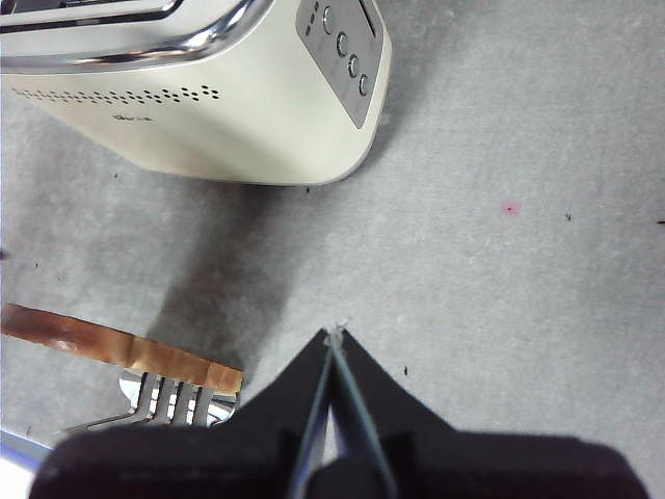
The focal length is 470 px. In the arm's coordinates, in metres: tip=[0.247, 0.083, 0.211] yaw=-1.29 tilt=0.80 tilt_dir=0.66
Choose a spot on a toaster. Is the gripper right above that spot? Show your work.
Toaster: pixel (208, 113)
Spot straight below the gripper: (445, 388)
Offset right in the image ≈ -0.105 m
Offset up in the image ≈ 0.144 m
Image right, in the arm's axes = (cos(yaw), sin(yaw)) = (cos(-1.29), sin(-1.29)) = (0.277, -0.961)
Image up, in the arm's axes = (-sin(yaw), cos(yaw)) = (0.961, 0.277)
Move = offset right × image right + offset up × image up = -0.105 × (0.277, -0.961) + 0.144 × (0.961, 0.277) = (0.109, 0.141) m
Goal = tip + move = (0.247, 0.083) + (0.109, 0.141) = (0.356, 0.224) m
Length of the move = √(0.109² + 0.141²) = 0.178 m
Lined up (within 0.02 m)? 0.178 ≥ 0.02, so no
